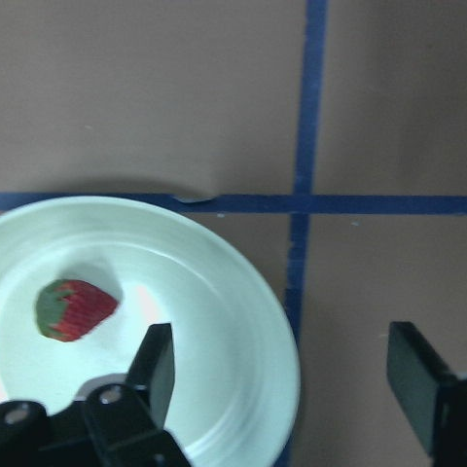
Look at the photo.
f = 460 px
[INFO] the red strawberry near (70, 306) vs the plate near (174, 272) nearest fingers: the plate
